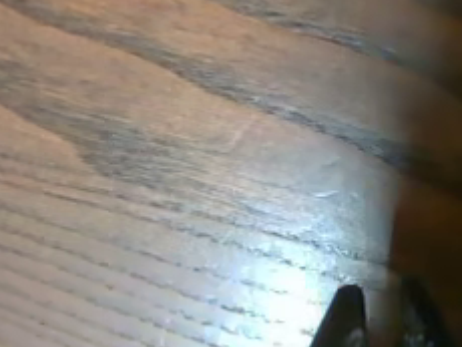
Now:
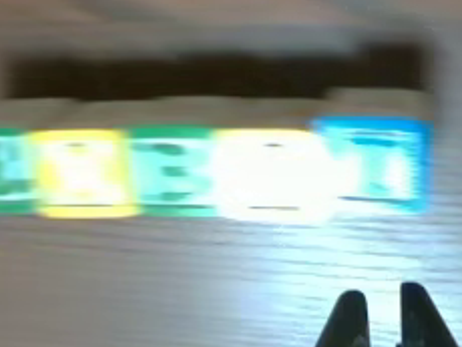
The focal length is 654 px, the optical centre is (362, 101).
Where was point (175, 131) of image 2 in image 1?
out of view
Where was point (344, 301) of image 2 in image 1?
on the gripper
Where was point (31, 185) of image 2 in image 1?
out of view
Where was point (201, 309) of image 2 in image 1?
out of view
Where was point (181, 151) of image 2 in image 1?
out of view
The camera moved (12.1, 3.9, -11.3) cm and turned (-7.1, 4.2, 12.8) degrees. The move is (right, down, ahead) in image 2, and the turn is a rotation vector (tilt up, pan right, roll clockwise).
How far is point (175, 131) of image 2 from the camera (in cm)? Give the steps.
Same point in image 1: out of view, so can't triangulate
Depth by eye: about 19.5 cm
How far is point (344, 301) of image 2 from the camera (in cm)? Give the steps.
Same point in image 1: it moves with the camera, so can't triangulate
Depth by eye: about 8.6 cm
